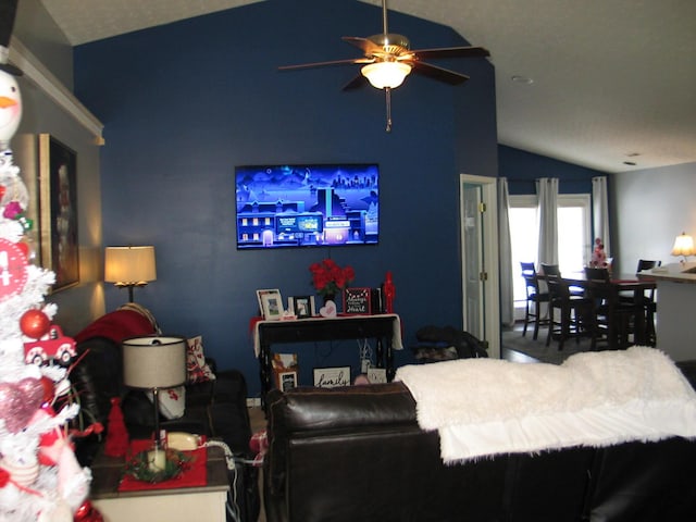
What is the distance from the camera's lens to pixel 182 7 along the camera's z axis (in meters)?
4.93

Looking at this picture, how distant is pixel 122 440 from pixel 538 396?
162 centimetres

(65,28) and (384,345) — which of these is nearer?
(65,28)

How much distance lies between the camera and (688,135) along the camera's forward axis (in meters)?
6.81

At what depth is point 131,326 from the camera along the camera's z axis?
3.77 meters

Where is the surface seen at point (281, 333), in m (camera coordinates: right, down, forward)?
(-0.55, 0.60, 4.90)

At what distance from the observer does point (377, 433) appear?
1.70 metres

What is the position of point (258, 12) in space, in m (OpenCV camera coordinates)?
(-0.80, -2.22, 5.30)

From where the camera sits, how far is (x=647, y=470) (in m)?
1.88

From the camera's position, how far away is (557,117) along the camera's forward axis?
7.15 metres

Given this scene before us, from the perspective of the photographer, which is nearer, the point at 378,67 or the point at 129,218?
the point at 378,67

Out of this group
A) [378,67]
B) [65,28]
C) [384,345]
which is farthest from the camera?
[384,345]

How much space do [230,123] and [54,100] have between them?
1756mm

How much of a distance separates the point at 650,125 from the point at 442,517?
631 cm

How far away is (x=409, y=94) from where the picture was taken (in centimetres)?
551

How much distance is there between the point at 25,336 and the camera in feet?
4.74

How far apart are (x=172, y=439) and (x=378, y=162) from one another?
11.8 feet

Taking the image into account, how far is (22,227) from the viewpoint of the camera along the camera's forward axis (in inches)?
58.4

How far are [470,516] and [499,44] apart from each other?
15.3 feet

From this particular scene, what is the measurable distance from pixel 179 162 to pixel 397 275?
7.23 feet

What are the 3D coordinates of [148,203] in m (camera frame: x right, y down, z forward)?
(-1.75, -0.50, 5.21)

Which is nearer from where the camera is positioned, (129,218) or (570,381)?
(570,381)

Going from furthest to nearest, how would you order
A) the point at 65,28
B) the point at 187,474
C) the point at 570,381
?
the point at 65,28 → the point at 187,474 → the point at 570,381
